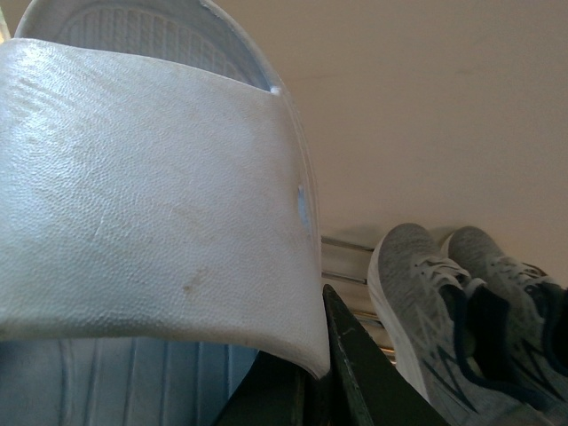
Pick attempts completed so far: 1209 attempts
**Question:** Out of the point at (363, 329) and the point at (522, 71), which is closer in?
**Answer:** point at (363, 329)

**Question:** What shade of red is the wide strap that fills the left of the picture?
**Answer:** It isn't red; it's white.

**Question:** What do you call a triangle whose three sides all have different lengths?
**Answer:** A scalene triangle

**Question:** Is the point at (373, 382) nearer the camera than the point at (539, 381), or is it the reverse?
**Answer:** point at (373, 382)

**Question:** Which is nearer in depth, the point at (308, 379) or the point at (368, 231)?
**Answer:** point at (308, 379)

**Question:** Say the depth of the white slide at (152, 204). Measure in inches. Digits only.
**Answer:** 2.3

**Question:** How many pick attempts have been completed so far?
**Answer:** So far, 1209 pick attempts have been completed.

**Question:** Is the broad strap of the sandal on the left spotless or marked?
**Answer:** The strap is marked with a few brownish smudges.

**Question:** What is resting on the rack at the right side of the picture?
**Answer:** A pair of grey sneakers is resting there.

